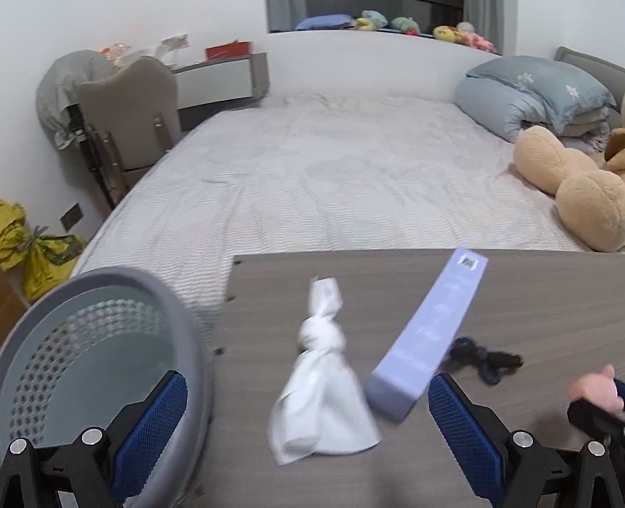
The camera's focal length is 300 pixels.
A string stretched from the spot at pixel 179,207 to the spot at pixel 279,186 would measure 21.8 centimetres.
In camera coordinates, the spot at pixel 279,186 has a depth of 63.4 centimetres.
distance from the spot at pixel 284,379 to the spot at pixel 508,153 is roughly 110.2 centimetres
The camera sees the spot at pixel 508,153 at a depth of 88.8 centimetres.
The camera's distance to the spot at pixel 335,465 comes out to 15.5 centimetres.
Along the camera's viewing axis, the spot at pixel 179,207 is 59.4 centimetres out.
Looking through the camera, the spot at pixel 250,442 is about 16.8 centimetres away.
